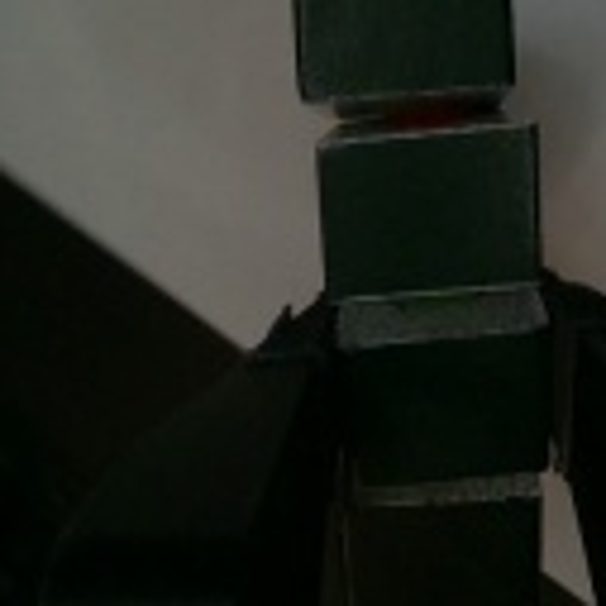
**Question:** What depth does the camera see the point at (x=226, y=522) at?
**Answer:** 7.9 centimeters

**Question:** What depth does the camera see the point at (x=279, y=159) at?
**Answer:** 20.5 centimeters

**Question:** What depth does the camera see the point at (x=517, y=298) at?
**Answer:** 11.8 centimeters

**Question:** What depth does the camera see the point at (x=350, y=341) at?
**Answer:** 11.9 centimeters

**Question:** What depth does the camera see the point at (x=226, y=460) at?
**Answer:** 8.9 centimeters

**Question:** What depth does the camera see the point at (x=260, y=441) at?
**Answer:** 9.2 centimeters

